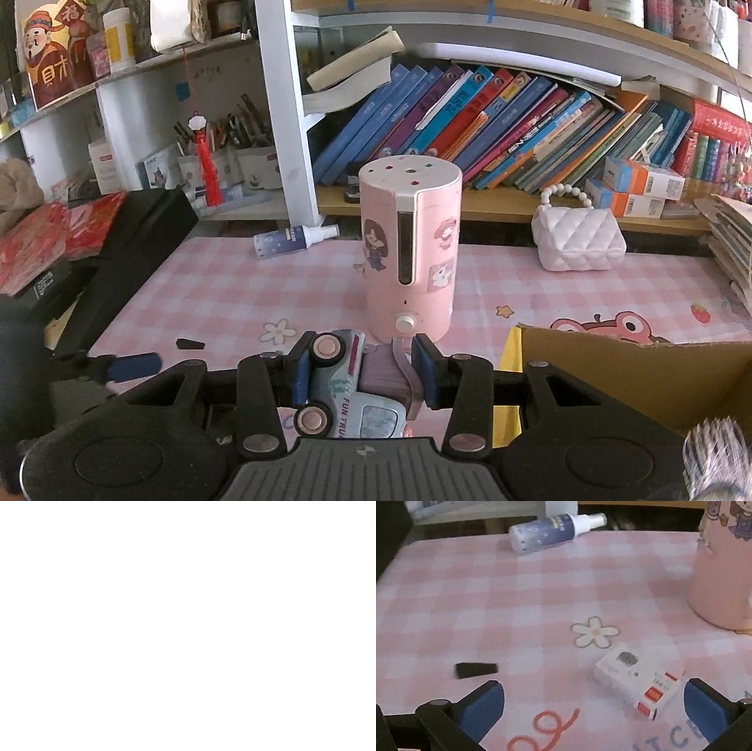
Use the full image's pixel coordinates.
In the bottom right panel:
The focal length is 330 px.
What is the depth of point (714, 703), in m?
0.11
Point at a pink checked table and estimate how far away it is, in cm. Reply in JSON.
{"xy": [488, 600], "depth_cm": 29.9}
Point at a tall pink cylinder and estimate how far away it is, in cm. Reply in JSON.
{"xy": [748, 539], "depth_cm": 22.3}
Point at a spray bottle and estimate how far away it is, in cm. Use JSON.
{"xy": [549, 526], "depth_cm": 35.9}
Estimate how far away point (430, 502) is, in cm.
44.3
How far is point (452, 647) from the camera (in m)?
0.25
